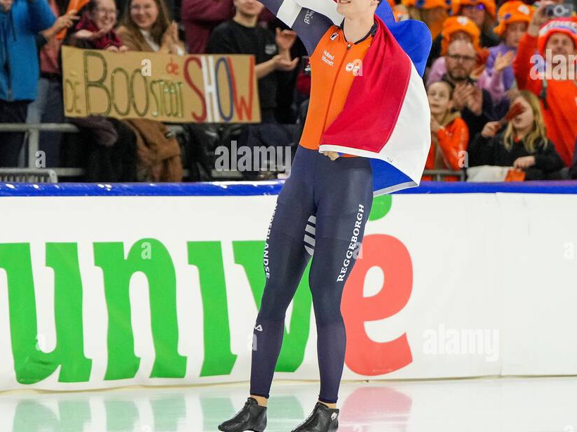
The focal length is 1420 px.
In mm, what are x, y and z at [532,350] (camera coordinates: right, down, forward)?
(1682, 928, 9835)

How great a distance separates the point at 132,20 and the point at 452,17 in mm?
2991

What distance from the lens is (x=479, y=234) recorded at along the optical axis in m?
9.78

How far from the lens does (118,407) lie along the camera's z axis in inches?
316

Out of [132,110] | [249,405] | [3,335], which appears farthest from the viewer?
[132,110]

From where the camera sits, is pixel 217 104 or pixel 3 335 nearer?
pixel 3 335

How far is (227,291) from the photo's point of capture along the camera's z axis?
9174 mm

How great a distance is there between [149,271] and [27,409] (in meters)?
1.41

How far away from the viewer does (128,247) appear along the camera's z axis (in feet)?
29.4

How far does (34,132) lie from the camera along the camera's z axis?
10556 millimetres

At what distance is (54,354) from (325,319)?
2.73 meters

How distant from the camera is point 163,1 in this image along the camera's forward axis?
37.8ft

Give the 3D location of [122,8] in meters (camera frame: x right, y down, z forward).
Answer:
(-1.36, -1.70, 11.58)

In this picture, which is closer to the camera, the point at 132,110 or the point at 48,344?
the point at 48,344

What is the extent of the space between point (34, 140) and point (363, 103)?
15.1 feet

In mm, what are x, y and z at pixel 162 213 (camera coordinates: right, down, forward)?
(-808, -16, 9077)

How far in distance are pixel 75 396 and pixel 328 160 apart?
2.87m

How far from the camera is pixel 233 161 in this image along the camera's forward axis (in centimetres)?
1129

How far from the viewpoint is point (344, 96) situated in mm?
6578

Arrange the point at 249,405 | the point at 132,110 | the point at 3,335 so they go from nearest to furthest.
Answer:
1. the point at 249,405
2. the point at 3,335
3. the point at 132,110

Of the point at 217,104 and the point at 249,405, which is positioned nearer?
the point at 249,405

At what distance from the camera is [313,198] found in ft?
21.5

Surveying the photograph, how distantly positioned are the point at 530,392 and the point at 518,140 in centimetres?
332
